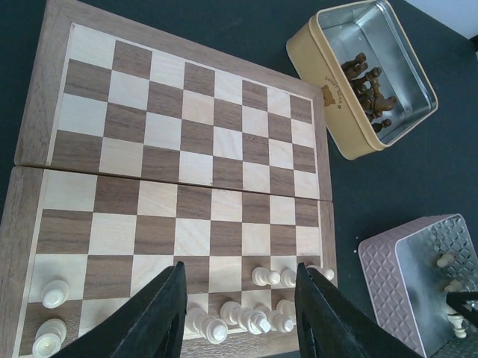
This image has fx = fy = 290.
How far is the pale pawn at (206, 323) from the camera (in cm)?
18.0
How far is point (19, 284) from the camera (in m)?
0.18
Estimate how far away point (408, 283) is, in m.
0.39
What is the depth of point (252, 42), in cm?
35.3
